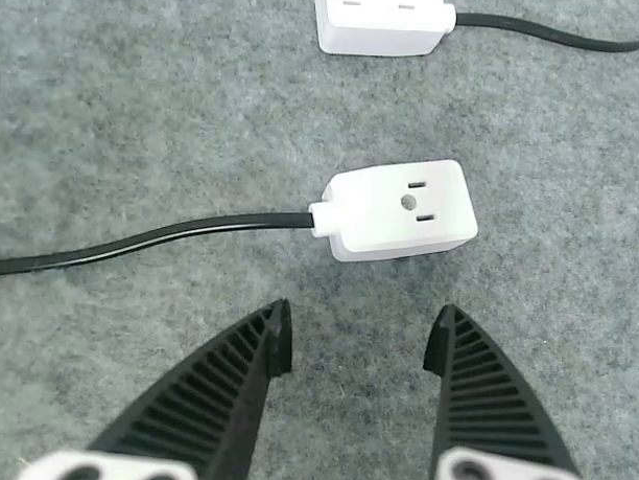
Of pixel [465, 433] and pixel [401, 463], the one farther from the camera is pixel [401, 463].
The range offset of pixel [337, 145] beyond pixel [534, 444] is 4 in.
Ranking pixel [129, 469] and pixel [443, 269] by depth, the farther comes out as pixel [443, 269].
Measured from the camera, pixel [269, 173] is 7 in away.
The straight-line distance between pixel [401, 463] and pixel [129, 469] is 4 in.
